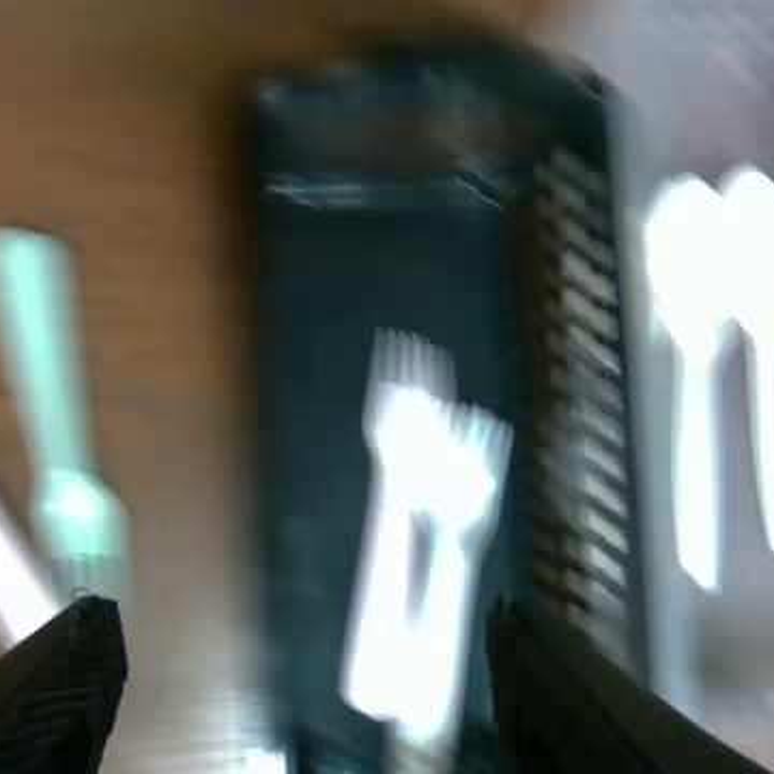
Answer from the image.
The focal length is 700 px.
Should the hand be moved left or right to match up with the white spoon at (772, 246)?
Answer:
right
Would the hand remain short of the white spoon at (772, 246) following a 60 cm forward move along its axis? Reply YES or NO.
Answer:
NO
